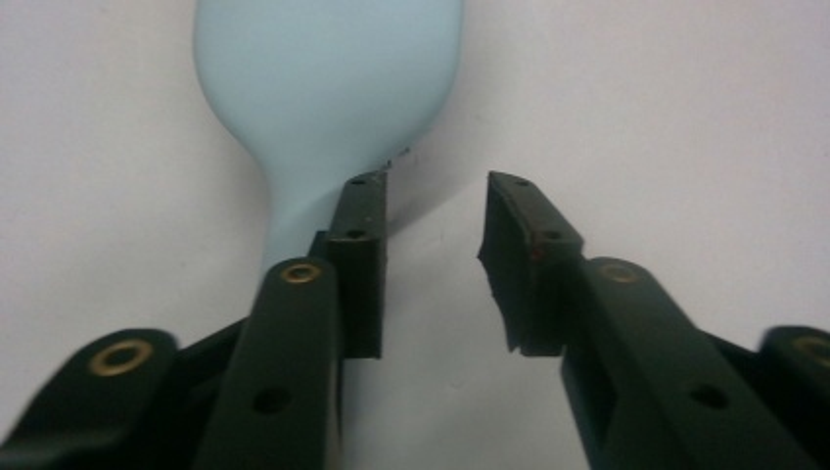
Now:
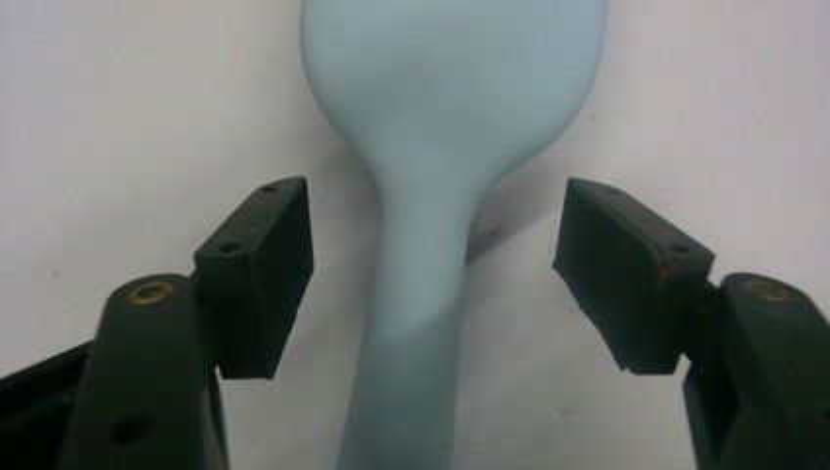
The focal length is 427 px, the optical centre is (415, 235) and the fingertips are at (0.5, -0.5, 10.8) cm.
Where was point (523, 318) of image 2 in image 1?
[421, 301]
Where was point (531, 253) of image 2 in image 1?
[426, 241]
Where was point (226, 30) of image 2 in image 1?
[144, 50]
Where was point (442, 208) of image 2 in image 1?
[323, 194]
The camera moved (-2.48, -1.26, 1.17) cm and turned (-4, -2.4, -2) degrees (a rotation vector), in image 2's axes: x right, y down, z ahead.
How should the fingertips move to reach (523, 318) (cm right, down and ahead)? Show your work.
Match in image 1: (421, 301)
Lens distortion: small
Corrected for the turn = (421, 301) rotated by (4, 2.4, 2) degrees = (437, 271)
Disparity in x = 437 − 523 = -86 px
Pixels from centre = 437 − 415 = 22 px
Depth = (focal length × move right − pixels from centre × move ahead) / disparity = (427 × (-2.48) − 22 × 1.17) / (-86) = (-1058.96 − 25.74) / (-86) = -1084.7 / (-86) = 12.6 cm
Right of the camera = (x − centre x) × depth / focal length = (523 − 415) × 12.6 / 427 = 3.2 cm
Down from the camera = (y − centre y) × depth / focal length = (318 − 235) × 12.6 / 427 = 2.4 cm
Offset = (right, down, depth) − fingertips = (3.2, 2.4, 12.6) − (0.5, -0.5, 10.8) = (2.7, 2.9, 1.8) cm
Would closing now pinch that exact spot? no
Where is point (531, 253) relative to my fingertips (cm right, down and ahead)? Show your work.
Match in image 1: (426, 241)
Lens distortion: small
Corrected for the turn = (426, 241) rotated by (4, 2.4, 2) degrees = (444, 212)
Disparity in x = 444 − 531 = -87 px
Pixels from centre = 444 − 415 = 29 px
Depth = (focal length × move right − pixels from centre × move ahead) / disparity = (427 × (-2.48) − 29 × 1.17) / (-87) = (-1058.96 − 33.93) / (-87) = -1092.89 / (-87) = 12.6 cm
Right of the camera = (x − centre x) × depth / focal length = (531 − 415) × 12.6 / 427 = 3.4 cm
Down from the camera = (y − centre y) × depth / focal length = (253 − 235) × 12.6 / 427 = 0.5 cm
Offset = (right, down, depth) − fingertips = (3.4, 0.5, 12.6) − (0.5, -0.5, 10.8) = (2.9, 1.0, 1.8) cm
Would closing now pinch that exact spot? maybe
